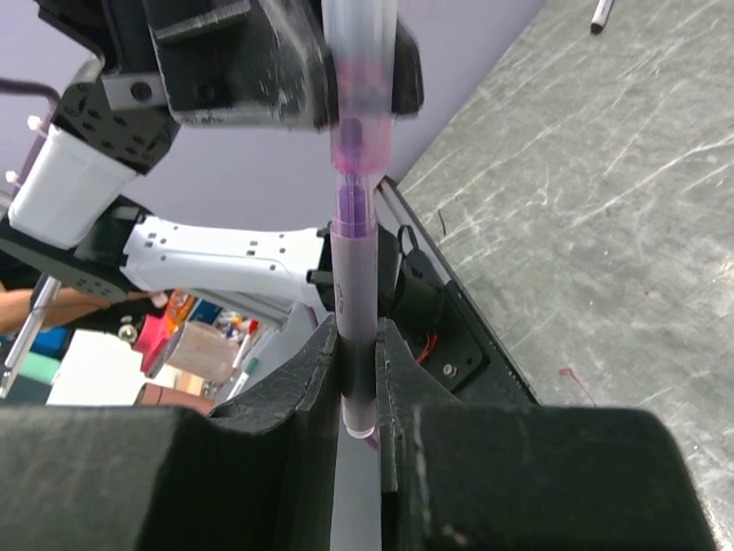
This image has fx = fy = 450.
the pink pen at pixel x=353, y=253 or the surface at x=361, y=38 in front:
surface at x=361, y=38
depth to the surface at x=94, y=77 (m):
0.23
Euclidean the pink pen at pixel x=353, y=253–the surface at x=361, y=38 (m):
0.05
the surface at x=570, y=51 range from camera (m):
0.51
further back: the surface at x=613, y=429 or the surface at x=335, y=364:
surface at x=335, y=364
